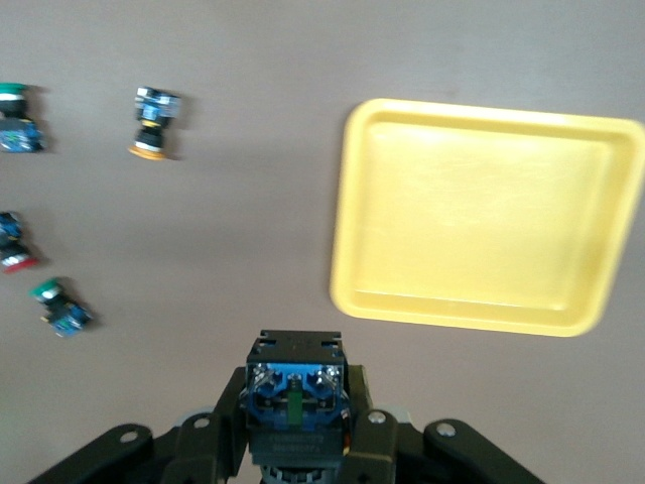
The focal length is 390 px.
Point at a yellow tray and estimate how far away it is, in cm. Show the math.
Pixel: (485, 219)
Edge pixels: (478, 327), (498, 108)
Apparent span = sqrt((498 - 478)**2 + (327 - 108)**2) = 220 px
True span ~ 26.2 cm
Distance from the camera = focal length * true span / apparent span = 390 * 26.2 / 220 = 46.4 cm
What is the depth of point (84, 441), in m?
0.619
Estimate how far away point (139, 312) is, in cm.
54.5
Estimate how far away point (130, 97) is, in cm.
46.3
